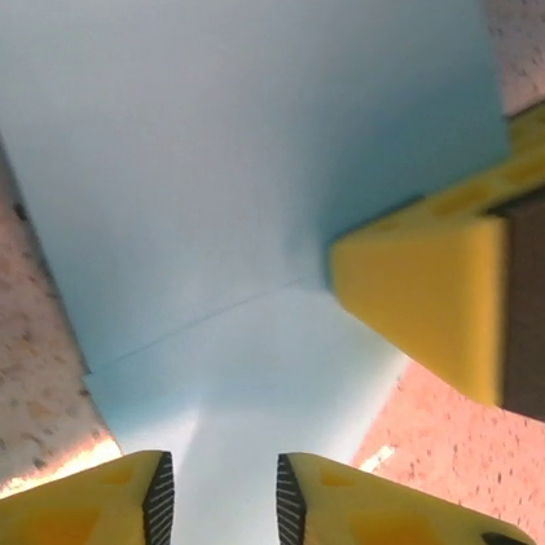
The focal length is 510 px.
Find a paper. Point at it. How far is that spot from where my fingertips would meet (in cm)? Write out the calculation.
Where the fingertips would meet: pixel (225, 475), depth ≈ 9.3 cm
Paper: pixel (219, 175), depth ≈ 11.3 cm
Forward = object depth - fingertip depth = 11.3 - 9.3 = 2.0 cm
Right of the fingertips ≈ -0.1 cm
Down from the fingertips ≈ -6.0 cm
Total distance = sqrt(forward^2 + right^2 + down^2) = sqrt(2.0^2 + (-0.1)^2 + (-6.0)^2) = 6.3 cm
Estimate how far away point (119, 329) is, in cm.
11.2
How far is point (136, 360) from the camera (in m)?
0.115
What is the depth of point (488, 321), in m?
0.081
